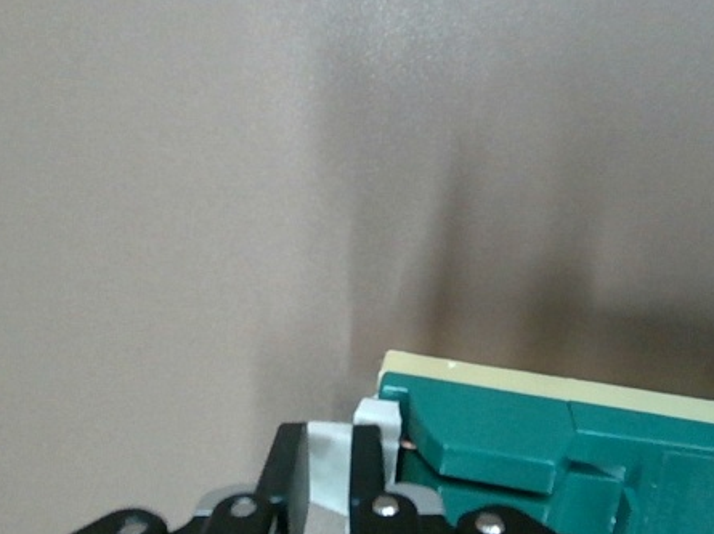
Operator: I'm wondering how far point 581,159 is from the small white lever at 329,445. Give it in m. Digits only.
Robot: 0.098
Operator: Determine whether point 265,143 is positioned farther from the camera than the small white lever at 329,445.
Robot: yes
Operator: I'd like to know the distance between point 580,95 and point 689,201. Give it in m. Digits only.
Robot: 0.040
